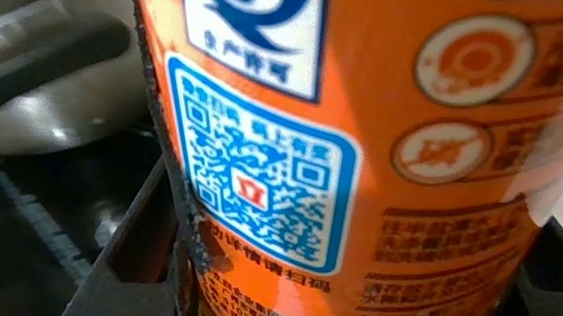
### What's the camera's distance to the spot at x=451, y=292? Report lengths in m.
About 0.063 metres.

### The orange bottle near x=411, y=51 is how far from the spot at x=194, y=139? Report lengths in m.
Roughly 0.025 metres in a straight line.

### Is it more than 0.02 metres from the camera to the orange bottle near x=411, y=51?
yes

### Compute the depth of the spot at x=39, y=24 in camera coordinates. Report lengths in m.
Roughly 0.270 metres.

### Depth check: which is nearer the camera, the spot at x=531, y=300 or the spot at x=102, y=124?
That's the spot at x=531, y=300.

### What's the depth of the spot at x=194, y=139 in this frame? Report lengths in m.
0.056 metres, roughly.

